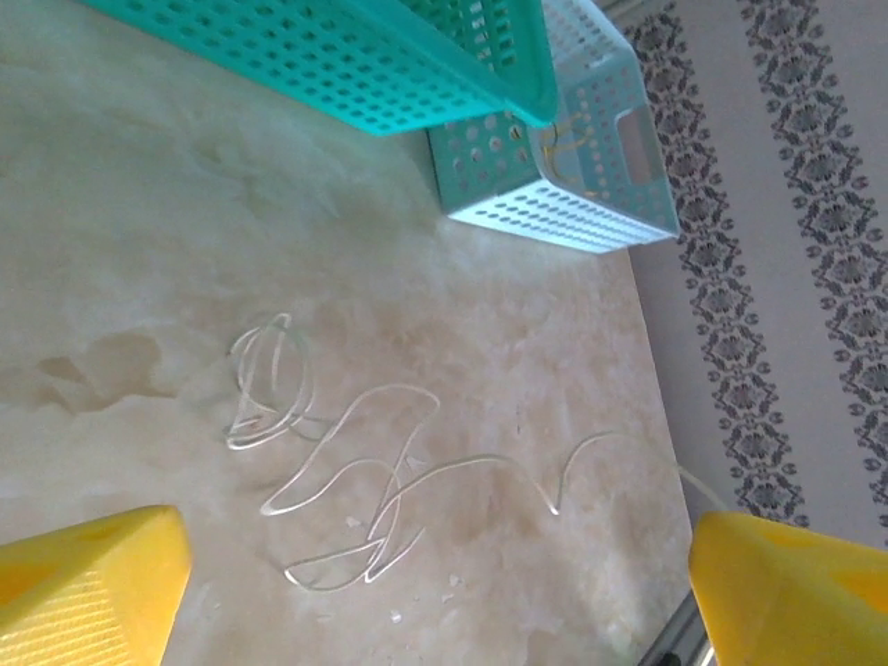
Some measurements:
<question>Please report the distance between the lens and the light blue basket @ x=504, y=190. (Unit: cm) Leave out the unit.</question>
<answer>33.8</answer>
<question>What's the hand-relative offset to the teal basket @ x=386, y=65 in cm? Leave out the unit. Count right and down and forward as positive.</question>
<answer>(-2.4, -7.5, 20.2)</answer>
<question>sideways move needed to align with the light blue basket @ x=504, y=190 in cm? Leave out the unit. Count right as positive.</question>
<answer>4.0</answer>
